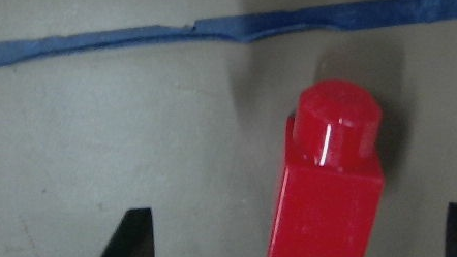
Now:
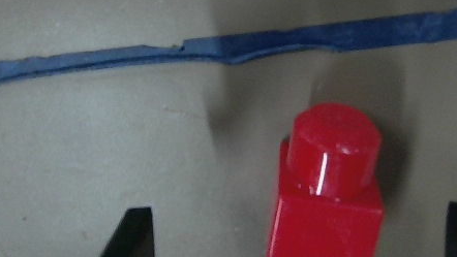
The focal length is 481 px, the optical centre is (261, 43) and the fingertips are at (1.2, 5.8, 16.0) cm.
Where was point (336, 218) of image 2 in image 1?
[339, 187]
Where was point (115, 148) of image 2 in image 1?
[130, 123]
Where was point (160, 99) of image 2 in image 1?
[173, 77]
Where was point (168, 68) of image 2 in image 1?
[180, 47]
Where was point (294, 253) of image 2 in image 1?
[299, 219]
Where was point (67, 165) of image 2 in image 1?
[85, 140]
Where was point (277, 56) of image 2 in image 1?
[284, 35]
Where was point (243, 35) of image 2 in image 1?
[252, 15]
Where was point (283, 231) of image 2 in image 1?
[289, 201]
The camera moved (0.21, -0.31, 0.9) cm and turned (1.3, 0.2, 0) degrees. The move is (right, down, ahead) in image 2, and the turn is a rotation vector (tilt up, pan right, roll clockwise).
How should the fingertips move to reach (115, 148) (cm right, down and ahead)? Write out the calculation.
Same point in image 1: (130, 123)
Lens distortion: small
With the camera's turn undone = (130, 123) rotated by (-1.3, -0.2, 0) degrees = (128, 134)
Parallax in y = 134 - 148 = -14 px
Pixels from centre = 134 - 43 = 91 px
Depth = (focal length * move down - pixels from centre * move ahead) / parallax = (481 * (-0.31) - 91 * 0.9) / (-14) = (-149.11 - 81.9) / (-14) = -231.01 / (-14) = 16.5 cm
Right of the camera = (x - centre x) * depth / focal length = (115 - 261) * 16.5 / 481 = -5.0 cm
Down from the camera = (y - centre y) * depth / focal length = (148 - 43) * 16.5 / 481 = 3.6 cm
From the fingertips = (right, down, depth) - fingertips = (-5.0, 3.6, 16.5) - (1.2, 5.8, 16.0) = (-6.2, -2.2, 0.5) cm
Between the fingers? no
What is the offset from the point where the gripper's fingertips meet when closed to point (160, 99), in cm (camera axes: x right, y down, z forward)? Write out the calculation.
Same point in image 1: (173, 77)
Lens distortion: small
With the camera's turn undone = (173, 77) rotated by (-1.3, -0.2, 0) degrees = (171, 88)
Parallax in x = 171 - 160 = 11 px
Pixels from centre = 171 - 261 = -90 px
Depth = (focal length * move right - pixels from centre * move ahead) / parallax = (481 * 0.21 - (-90) * 0.9) / 11 = (101.01 - (-81)) / 11 = 182.01 / 11 = 16.5 cm
Right of the camera = (x - centre x) * depth / focal length = (160 - 261) * 16.5 / 481 = -3.5 cm
Down from the camera = (y - centre y) * depth / focal length = (99 - 43) * 16.5 / 481 = 1.9 cm
From the fingertips = (right, down, depth) - fingertips = (-3.5, 1.9, 16.5) - (1.2, 5.8, 16.0) = (-4.7, -3.9, 0.5) cm
Between the fingers? no
